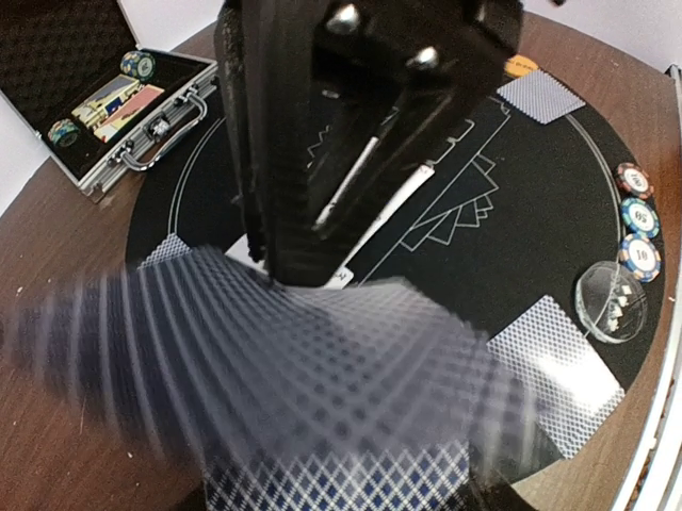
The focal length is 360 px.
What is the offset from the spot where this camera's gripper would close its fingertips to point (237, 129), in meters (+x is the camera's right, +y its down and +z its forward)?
(-0.034, -0.092, 0.002)

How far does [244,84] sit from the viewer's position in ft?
0.298

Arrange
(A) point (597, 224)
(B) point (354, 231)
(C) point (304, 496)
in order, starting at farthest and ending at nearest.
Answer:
(A) point (597, 224) > (B) point (354, 231) > (C) point (304, 496)

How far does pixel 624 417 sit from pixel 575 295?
0.307ft

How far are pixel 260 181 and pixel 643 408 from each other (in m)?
0.268

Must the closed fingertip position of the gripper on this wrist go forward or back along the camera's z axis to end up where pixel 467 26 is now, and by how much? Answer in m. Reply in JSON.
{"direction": "back", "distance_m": 0.027}

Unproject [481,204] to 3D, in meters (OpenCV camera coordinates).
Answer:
(0.099, -0.046, 0.256)

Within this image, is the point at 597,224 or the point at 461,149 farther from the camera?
the point at 461,149

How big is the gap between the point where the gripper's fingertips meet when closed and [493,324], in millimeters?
152

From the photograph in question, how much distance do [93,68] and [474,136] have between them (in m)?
0.513

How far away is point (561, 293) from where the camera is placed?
0.716ft

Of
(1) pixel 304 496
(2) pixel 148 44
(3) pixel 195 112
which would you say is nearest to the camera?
(1) pixel 304 496

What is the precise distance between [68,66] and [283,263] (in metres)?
0.519

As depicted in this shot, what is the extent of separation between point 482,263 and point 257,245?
0.568ft

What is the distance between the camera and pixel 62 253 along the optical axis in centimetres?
28.4

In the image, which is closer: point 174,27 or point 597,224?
point 597,224

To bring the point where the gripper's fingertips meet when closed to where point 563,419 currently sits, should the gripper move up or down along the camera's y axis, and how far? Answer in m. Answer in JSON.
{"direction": "down", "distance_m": 0.041}

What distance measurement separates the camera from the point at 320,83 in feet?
0.336

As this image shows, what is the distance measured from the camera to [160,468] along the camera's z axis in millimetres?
191

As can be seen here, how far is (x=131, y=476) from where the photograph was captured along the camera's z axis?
189mm

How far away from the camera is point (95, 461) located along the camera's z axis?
193mm

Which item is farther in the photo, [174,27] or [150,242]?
[174,27]

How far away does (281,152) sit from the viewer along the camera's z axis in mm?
71

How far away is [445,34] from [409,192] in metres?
0.202

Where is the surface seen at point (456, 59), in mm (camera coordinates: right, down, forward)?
(24, -47, 70)

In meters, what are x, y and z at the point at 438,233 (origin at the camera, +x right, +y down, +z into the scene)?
(0.062, -0.023, 0.248)

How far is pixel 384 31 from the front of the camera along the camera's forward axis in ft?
0.203
